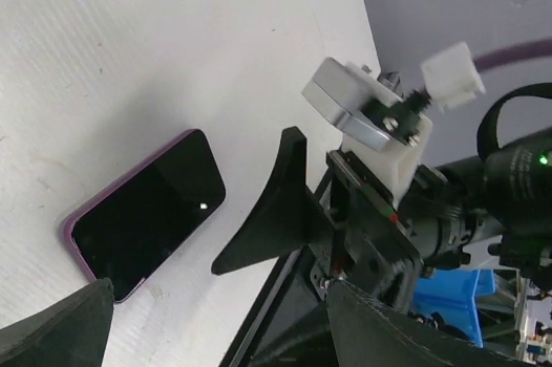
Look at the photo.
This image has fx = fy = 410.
The Euclidean distance from the gripper fingertips to the phone at pixel x=124, y=233 is 0.157 m.
